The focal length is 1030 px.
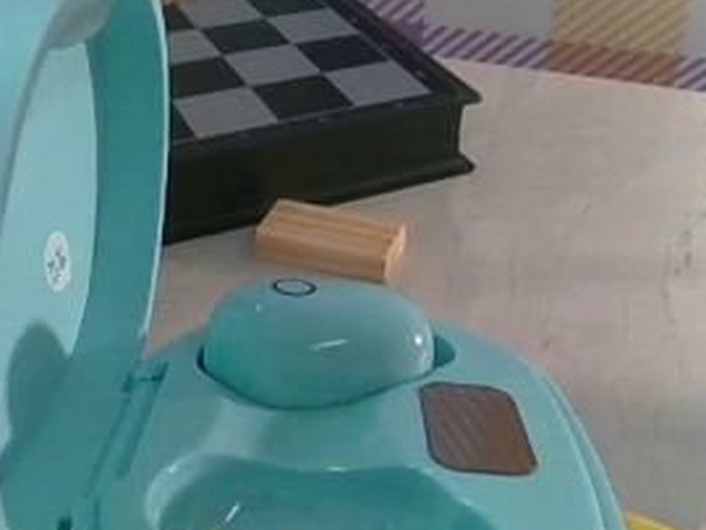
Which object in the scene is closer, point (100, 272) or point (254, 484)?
point (254, 484)

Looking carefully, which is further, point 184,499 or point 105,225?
point 105,225

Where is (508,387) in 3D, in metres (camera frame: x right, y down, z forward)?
(0.014, 0.011, 0.091)

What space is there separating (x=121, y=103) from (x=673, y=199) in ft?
1.459

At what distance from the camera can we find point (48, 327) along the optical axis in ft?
0.288

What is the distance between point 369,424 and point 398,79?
44.6 centimetres

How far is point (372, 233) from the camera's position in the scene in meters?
0.445

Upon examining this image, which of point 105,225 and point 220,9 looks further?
point 220,9

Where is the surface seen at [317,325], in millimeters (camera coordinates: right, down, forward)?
(-3, 5, 89)

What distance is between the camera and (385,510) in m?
0.077

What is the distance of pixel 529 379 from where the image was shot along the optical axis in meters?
0.093

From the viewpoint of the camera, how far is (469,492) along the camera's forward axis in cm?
7.5

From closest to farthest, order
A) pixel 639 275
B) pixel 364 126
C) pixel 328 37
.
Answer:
pixel 639 275, pixel 364 126, pixel 328 37

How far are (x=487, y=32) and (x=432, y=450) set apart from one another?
65.8 centimetres

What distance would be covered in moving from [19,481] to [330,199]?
421 millimetres

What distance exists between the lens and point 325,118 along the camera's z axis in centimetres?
47.8

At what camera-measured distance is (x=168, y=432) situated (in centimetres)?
8.0

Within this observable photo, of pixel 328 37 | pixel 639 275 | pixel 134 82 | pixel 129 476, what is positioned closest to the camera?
pixel 129 476

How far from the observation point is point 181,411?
8.4 cm

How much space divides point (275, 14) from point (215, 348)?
0.516m

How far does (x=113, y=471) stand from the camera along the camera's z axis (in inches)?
2.99

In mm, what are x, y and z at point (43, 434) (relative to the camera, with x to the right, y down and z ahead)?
(-25, 13, 83)
